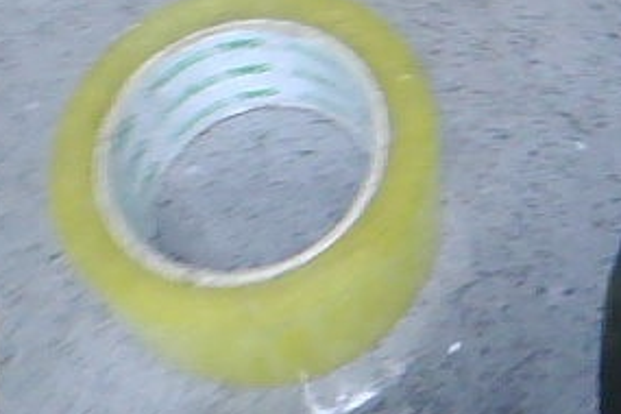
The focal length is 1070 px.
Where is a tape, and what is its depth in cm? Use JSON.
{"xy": [227, 51], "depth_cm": 32.9}
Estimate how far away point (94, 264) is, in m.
0.286
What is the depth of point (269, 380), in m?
0.307
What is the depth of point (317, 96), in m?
0.346
